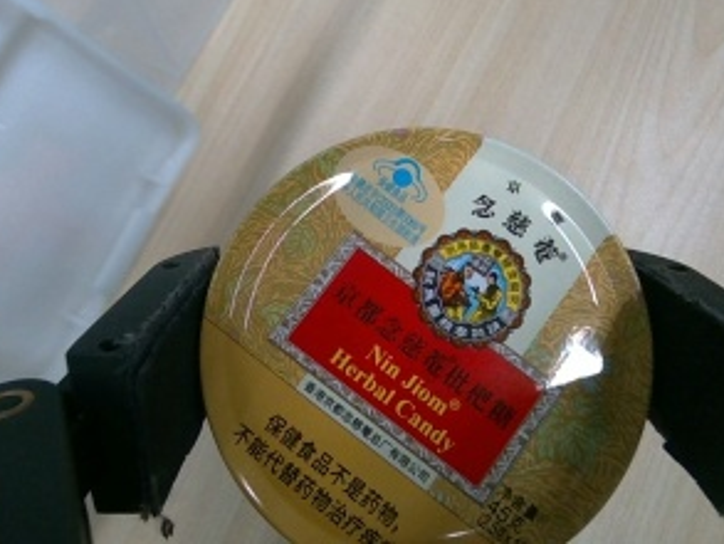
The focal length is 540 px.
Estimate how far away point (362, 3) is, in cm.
19.1
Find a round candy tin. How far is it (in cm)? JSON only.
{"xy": [428, 340], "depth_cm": 7.9}
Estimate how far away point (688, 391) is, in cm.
7.9
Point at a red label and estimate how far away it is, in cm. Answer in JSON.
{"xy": [450, 391], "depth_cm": 7.9}
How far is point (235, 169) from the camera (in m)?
0.178
